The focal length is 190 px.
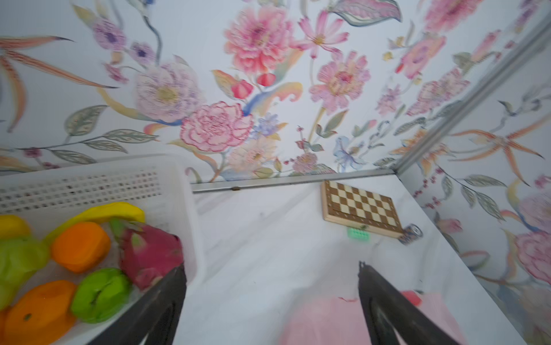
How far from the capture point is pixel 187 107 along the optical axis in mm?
379

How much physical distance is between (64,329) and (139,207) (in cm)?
20.8

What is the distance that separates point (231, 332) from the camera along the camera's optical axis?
1.130ft

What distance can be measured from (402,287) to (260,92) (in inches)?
22.16

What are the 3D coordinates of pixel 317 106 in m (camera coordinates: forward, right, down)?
(0.481, 0.112, -0.144)

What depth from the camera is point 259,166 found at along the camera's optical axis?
1.873 feet

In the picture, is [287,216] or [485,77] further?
[485,77]

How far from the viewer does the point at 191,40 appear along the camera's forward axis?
11.97 inches

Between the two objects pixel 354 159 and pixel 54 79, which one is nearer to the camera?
pixel 54 79

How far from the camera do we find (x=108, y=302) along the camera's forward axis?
0.903ft

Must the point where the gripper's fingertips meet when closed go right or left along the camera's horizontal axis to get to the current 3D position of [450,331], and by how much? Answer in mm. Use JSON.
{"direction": "right", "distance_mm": 254}

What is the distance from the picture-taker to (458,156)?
654 millimetres

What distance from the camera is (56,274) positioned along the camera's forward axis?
1.064 ft

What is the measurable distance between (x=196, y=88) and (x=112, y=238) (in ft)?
1.032

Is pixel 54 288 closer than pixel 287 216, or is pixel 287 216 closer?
pixel 54 288

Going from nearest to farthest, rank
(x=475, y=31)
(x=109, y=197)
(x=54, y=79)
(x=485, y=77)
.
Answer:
(x=54, y=79) → (x=109, y=197) → (x=475, y=31) → (x=485, y=77)

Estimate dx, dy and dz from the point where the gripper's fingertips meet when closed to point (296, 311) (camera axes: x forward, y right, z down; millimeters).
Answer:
(297, 48, 221)

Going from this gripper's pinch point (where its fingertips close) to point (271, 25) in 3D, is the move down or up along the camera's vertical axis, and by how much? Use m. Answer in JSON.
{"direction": "up", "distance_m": 0.274}

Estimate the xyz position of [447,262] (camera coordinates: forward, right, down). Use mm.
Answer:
(575, 522, 264)

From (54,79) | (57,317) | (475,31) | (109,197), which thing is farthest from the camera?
(475,31)

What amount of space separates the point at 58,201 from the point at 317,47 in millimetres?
553

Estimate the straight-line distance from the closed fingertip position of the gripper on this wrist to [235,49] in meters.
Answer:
0.344

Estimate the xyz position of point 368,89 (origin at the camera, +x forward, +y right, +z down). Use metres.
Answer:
(0.490, 0.242, -0.187)

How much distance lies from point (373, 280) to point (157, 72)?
1.266ft

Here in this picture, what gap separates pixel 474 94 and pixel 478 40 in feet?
0.625

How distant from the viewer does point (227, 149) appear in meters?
0.488

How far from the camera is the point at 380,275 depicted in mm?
84
